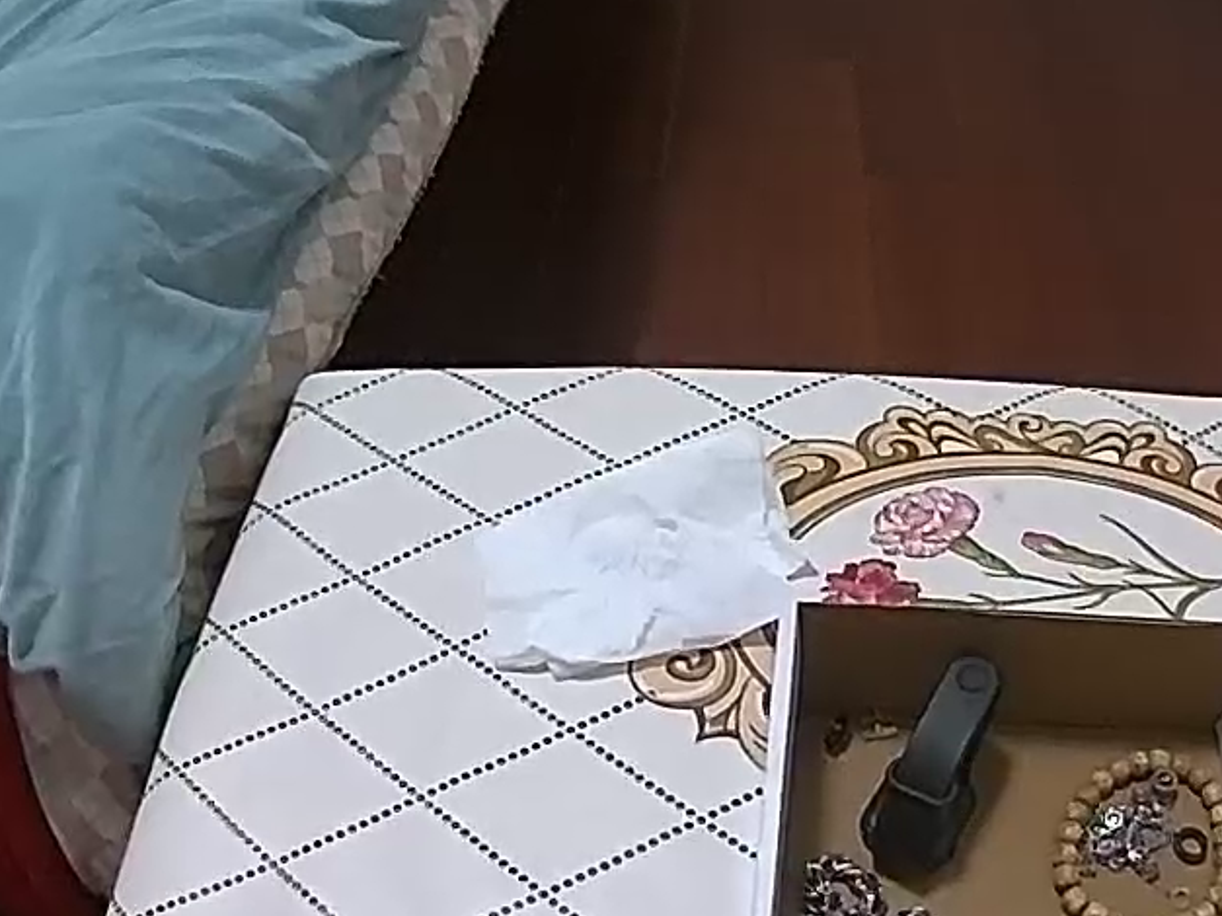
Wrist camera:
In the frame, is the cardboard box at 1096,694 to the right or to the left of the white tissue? Right
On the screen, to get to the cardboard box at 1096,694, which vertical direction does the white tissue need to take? Down
